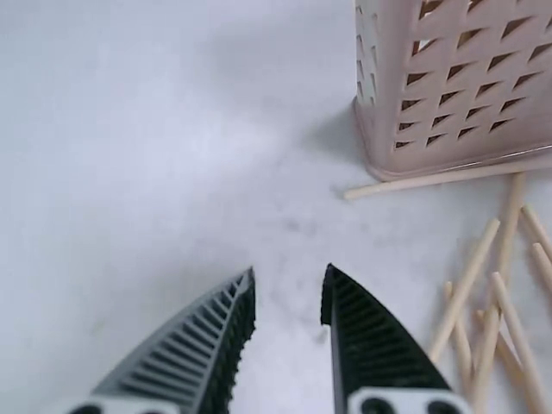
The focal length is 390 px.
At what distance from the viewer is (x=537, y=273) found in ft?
0.608

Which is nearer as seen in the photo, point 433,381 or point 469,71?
point 433,381

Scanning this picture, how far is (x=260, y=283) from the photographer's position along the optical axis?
20.7cm

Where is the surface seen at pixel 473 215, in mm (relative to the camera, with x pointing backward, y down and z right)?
(-202, 4, 101)

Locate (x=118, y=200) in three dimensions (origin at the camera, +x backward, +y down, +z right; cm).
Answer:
(-24.6, -0.5, -10.0)

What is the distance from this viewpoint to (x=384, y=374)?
8.3 cm

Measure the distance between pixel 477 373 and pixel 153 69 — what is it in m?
0.277

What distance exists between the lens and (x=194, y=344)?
9.3cm

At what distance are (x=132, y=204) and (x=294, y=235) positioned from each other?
4.13 inches

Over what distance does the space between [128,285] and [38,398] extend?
0.236 ft

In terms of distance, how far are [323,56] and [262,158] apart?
85 millimetres

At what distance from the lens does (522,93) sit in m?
0.168

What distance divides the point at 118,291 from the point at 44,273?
0.171 feet

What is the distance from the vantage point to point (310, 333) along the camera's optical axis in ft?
0.631

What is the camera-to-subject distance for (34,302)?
22.7 cm

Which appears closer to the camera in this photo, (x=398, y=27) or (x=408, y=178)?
(x=398, y=27)

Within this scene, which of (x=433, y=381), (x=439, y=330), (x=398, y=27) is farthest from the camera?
(x=439, y=330)

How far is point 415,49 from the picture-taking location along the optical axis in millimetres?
141

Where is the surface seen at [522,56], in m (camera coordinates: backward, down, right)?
(-0.147, -0.057, 0.093)

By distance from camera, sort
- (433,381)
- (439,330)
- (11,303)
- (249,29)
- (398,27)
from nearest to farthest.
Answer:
(433,381)
(398,27)
(439,330)
(11,303)
(249,29)

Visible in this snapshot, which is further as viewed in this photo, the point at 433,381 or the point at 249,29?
the point at 249,29

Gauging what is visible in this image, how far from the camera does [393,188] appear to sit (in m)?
0.215

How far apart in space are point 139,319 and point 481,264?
17.9cm
